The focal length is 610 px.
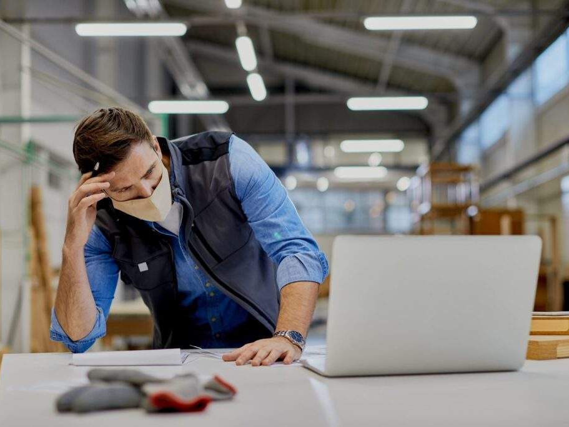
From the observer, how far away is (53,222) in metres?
8.54

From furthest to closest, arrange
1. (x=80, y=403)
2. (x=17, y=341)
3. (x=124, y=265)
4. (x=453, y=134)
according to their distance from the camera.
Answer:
(x=453, y=134)
(x=17, y=341)
(x=124, y=265)
(x=80, y=403)

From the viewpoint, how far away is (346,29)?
40.7 feet

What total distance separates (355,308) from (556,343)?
590mm

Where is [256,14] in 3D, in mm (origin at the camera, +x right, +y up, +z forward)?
(-575, 4082, 12473)

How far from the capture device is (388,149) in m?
13.2

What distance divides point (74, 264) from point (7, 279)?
16.5 ft

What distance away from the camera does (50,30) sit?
27.8ft

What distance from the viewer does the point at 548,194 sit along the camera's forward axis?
392 inches

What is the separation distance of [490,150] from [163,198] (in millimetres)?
12860

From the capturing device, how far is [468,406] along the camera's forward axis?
854 mm

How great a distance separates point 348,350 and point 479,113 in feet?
41.7

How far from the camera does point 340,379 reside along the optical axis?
1.05 metres

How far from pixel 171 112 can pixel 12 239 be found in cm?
400

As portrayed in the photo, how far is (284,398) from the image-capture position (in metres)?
0.90

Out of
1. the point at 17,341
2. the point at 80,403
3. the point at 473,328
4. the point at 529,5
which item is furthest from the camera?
the point at 529,5

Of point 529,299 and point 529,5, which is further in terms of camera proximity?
point 529,5

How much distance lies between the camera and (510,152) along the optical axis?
36.6 ft

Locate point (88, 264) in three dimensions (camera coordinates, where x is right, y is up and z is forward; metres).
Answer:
(-0.56, -0.14, 1.74)

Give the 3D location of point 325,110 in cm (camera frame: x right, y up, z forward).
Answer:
(123, 306, 1807)

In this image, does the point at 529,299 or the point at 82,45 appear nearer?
the point at 529,299

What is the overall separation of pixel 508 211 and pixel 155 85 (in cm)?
880

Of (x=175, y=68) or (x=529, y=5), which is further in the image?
(x=175, y=68)
